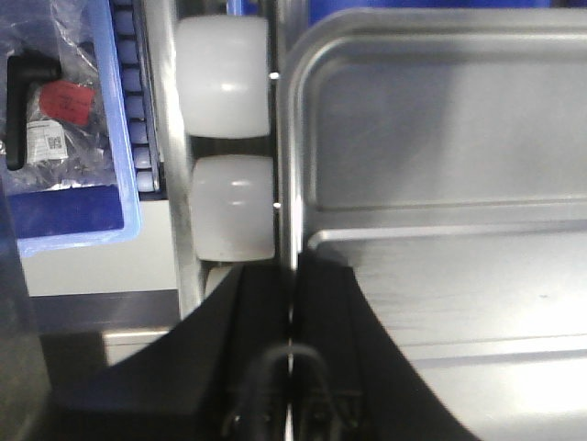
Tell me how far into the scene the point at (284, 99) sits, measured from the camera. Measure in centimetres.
Roughly 9.9 centimetres from the viewpoint.
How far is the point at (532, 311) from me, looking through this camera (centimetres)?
It's roughly 13.1 centimetres from the lens.
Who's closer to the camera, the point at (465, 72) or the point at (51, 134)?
The point at (465, 72) sits closer.
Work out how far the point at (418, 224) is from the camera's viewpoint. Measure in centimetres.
Close to 11.7 centimetres.
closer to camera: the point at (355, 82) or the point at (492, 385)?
The point at (355, 82).
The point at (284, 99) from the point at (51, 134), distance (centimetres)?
Close to 59.7 centimetres.
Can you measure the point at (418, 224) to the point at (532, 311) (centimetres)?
Roughly 4.7 centimetres.
